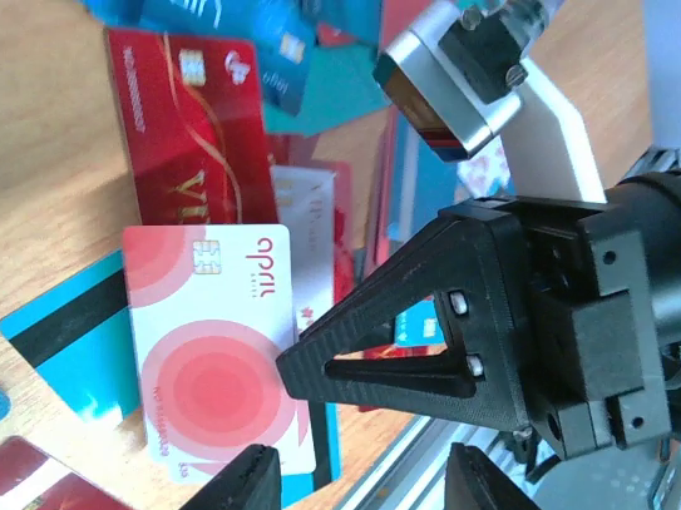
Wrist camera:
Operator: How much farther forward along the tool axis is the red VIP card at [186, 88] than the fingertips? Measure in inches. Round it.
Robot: Approx. 5 in.
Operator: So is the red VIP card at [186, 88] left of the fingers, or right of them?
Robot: I'm going with left.
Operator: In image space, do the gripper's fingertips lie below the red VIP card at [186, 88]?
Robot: Yes.
